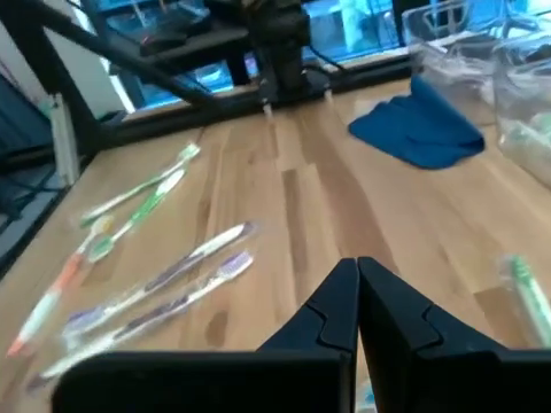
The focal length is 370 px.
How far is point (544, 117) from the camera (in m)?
0.431
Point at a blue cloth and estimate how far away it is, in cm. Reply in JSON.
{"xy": [414, 126], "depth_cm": 49.4}
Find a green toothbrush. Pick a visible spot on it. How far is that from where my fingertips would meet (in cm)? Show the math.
Where the fingertips would meet: at (363, 269), depth ≈ 10.9 cm
Green toothbrush: at (103, 247), depth ≈ 40.2 cm
Forward = object depth − fingertip depth = 40.2 − 10.9 = 29.3 cm
Right of the fingertips ≈ -25.3 cm
Down from the fingertips ≈ 2.6 cm
Straight-line distance = √(forward² + right² + down²) = √(29.3² + (-25.3)² + 2.6²) = 38.8 cm
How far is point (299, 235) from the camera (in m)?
0.366
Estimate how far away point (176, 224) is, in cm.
42.0
